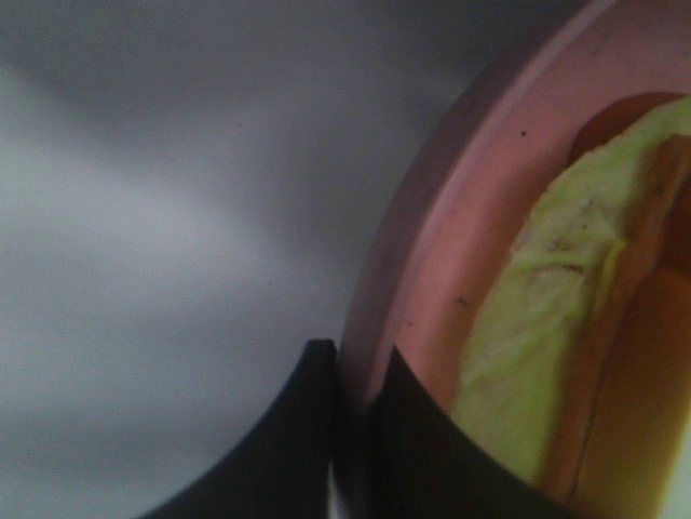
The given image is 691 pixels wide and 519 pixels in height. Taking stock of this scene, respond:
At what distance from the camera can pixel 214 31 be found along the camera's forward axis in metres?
0.212

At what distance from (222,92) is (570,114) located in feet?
0.478

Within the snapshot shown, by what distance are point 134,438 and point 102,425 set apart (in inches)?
0.60

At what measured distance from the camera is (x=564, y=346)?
0.118 metres

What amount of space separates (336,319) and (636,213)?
0.176m

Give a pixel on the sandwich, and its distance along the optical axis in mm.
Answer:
(540,336), 120 mm

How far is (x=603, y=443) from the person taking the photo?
11.1cm

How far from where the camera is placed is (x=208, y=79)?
0.215 metres

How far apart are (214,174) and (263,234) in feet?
0.114

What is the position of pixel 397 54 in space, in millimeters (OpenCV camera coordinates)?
(25, -87, 255)

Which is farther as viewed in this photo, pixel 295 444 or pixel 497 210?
pixel 497 210

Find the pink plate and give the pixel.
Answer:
(432, 227)

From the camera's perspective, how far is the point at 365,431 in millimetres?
95

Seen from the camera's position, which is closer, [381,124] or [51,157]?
[51,157]

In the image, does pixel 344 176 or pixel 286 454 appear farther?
pixel 344 176

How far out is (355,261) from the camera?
0.881 ft

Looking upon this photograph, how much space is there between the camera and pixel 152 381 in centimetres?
23.0

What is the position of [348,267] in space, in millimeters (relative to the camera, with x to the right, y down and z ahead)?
(2, 14, 267)

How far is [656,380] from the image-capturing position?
0.105m
